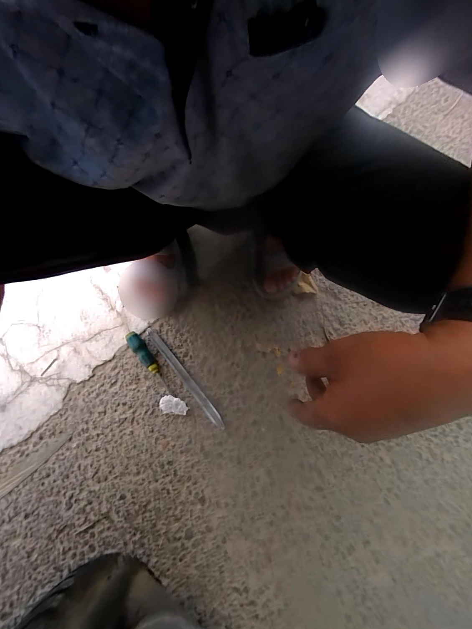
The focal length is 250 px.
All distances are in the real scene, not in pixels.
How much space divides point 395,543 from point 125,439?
0.560 m

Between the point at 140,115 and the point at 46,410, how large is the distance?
1.988ft

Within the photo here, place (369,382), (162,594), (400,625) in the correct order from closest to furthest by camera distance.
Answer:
(369,382) < (162,594) < (400,625)

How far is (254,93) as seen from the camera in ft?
0.521

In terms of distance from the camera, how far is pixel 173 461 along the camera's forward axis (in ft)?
1.663

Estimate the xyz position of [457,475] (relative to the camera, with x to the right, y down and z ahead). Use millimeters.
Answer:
(438, 319, 493)

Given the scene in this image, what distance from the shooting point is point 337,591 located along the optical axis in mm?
453

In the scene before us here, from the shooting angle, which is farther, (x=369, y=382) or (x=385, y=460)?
(x=385, y=460)

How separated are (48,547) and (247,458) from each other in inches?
16.35

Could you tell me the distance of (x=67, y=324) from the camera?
580mm

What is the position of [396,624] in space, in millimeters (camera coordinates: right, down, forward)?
(282, 544, 438)

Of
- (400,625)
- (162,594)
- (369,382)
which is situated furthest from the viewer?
(400,625)

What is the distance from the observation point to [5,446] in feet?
1.703

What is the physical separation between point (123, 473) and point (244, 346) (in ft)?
1.164

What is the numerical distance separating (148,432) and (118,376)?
0.139m

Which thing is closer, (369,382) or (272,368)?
(369,382)

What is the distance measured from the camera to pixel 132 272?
0.557m

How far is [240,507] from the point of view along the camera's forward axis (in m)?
0.484

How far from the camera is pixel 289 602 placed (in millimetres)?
445

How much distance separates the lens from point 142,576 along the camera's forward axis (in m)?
0.393

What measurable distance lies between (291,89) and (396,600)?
0.759 meters

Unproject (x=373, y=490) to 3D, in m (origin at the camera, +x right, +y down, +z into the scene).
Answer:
(0.269, 0.344, 0.488)

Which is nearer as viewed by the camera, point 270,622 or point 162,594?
point 162,594
